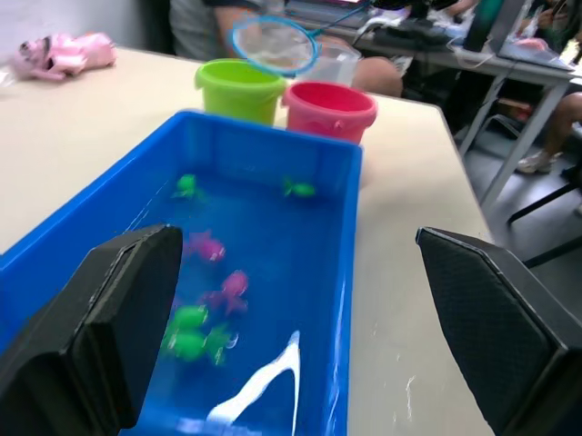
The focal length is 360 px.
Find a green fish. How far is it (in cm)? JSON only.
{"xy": [302, 190], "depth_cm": 38.1}
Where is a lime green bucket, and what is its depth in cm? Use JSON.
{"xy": [255, 100], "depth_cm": 43.5}
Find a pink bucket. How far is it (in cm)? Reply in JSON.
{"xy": [336, 113], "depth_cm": 39.6}
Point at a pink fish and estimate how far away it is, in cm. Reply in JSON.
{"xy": [235, 285], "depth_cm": 27.2}
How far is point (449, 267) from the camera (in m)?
0.09
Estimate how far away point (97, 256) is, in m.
0.07
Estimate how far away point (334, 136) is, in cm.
41.0
